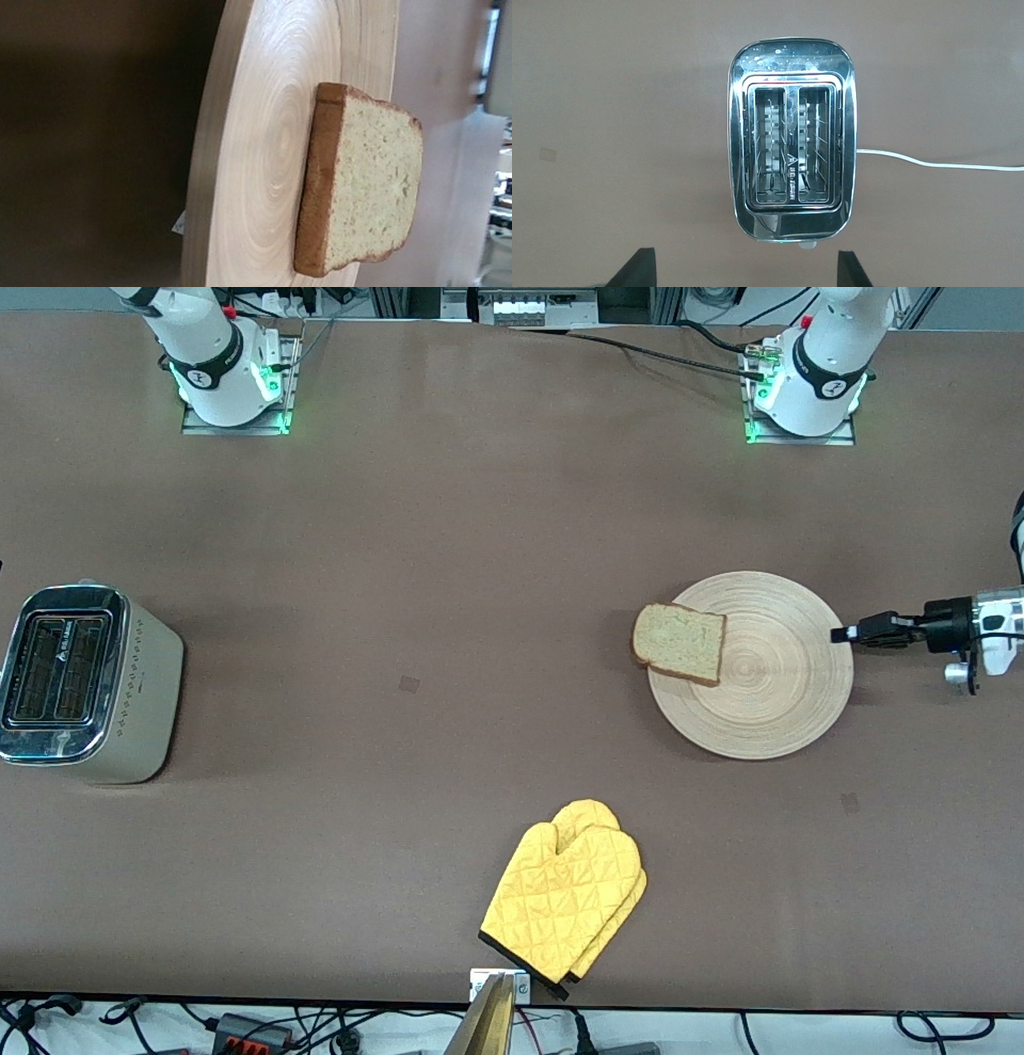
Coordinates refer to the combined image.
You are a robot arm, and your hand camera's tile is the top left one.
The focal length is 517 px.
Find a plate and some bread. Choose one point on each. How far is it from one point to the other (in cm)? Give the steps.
Plate: pixel (279, 123), depth ≈ 23.4 cm
Bread: pixel (371, 184), depth ≈ 29.6 cm
Offset in the image plane ≈ 6.7 cm
Depth offset = 29.6 - 23.4 = 6.2 cm
Distance = sqrt(offset in the image plane^2 + depth offset^2) = sqrt(6.7^2 + 6.2^2) = 9.1 cm
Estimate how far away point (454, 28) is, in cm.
74.8
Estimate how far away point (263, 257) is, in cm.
24.1
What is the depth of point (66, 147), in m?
0.20
